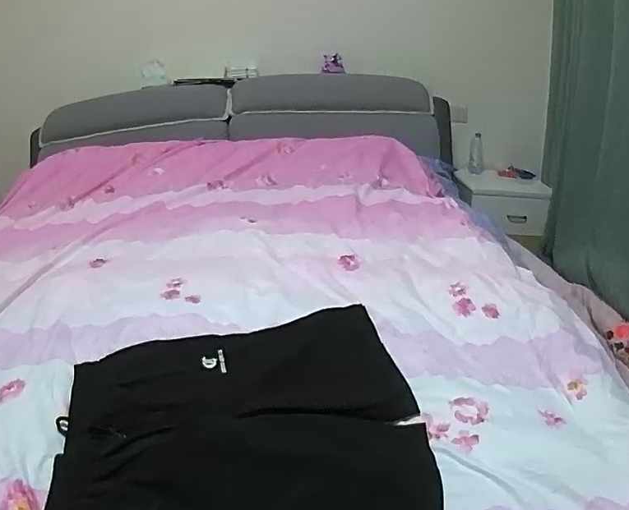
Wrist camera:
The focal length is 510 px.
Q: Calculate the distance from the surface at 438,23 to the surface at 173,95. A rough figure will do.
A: 1.3 meters.
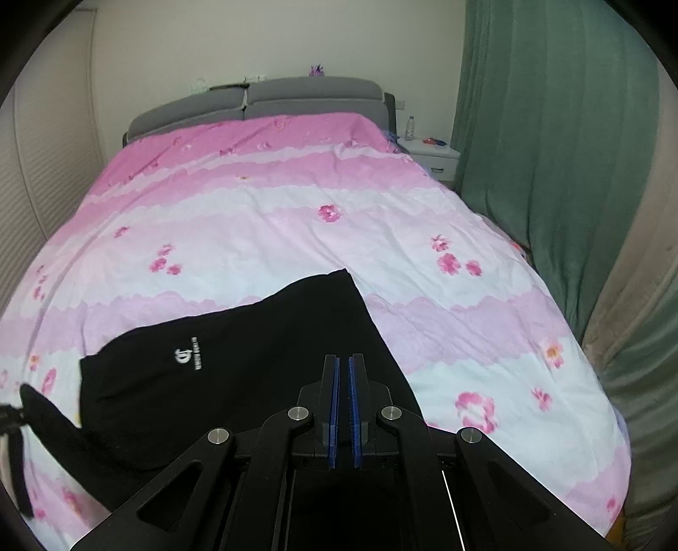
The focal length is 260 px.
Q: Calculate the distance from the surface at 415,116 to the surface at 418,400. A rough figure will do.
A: 2.0 meters.
